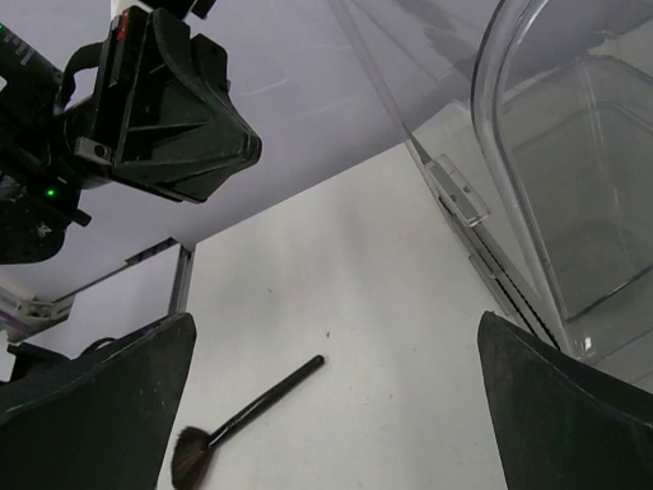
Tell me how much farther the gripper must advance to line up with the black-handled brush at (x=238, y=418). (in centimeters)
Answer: 11.4 cm along the approach axis.
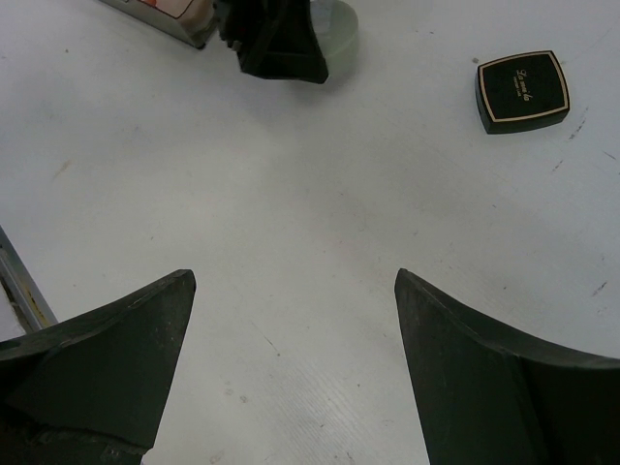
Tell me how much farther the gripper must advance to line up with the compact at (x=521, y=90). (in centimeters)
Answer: 22.0 cm along the approach axis.
